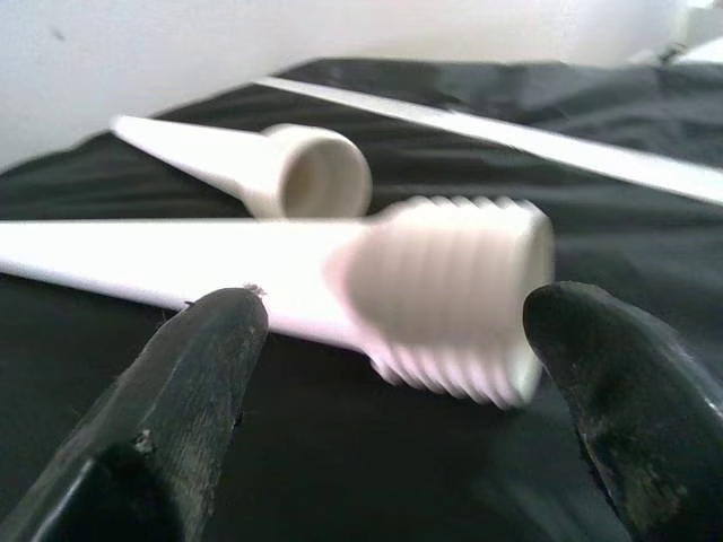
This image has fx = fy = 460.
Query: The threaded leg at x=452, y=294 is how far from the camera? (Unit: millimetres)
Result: 112 millimetres
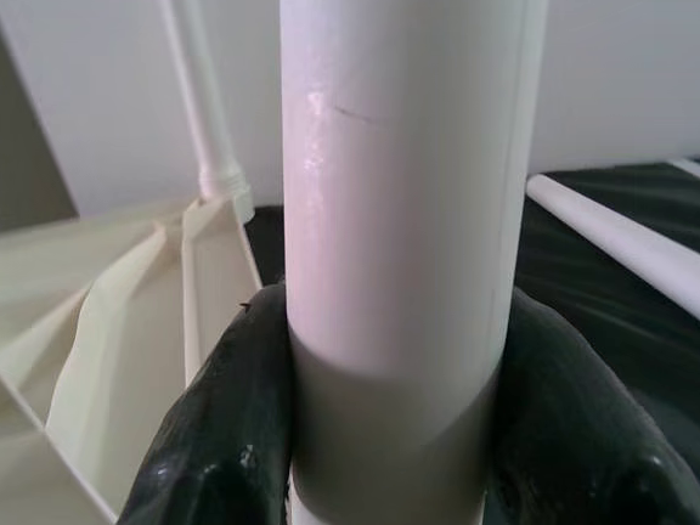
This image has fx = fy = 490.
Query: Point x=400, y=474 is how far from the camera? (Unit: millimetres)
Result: 70 millimetres
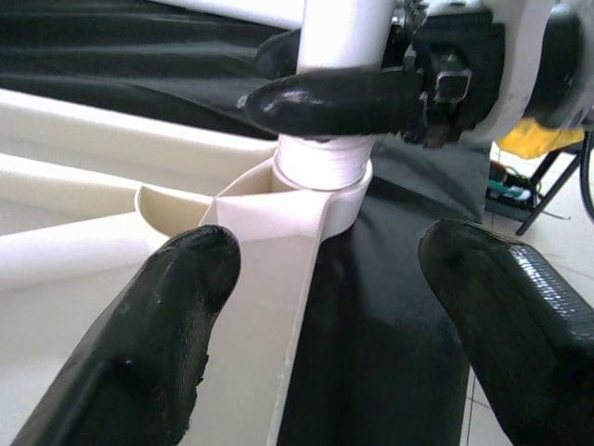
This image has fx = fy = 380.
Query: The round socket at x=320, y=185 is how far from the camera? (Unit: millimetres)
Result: 194 millimetres
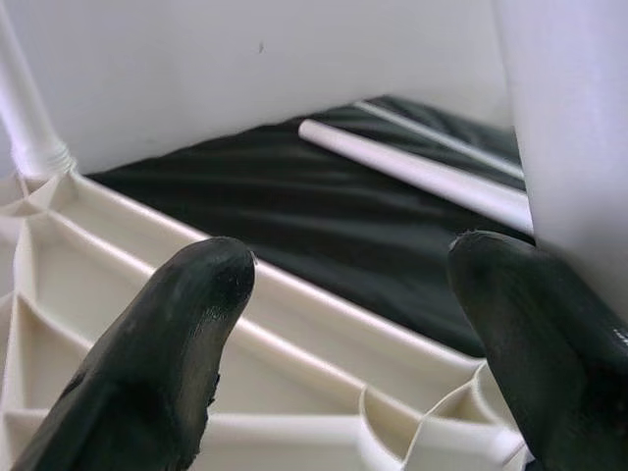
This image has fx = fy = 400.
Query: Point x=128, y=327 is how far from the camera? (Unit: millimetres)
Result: 62 millimetres
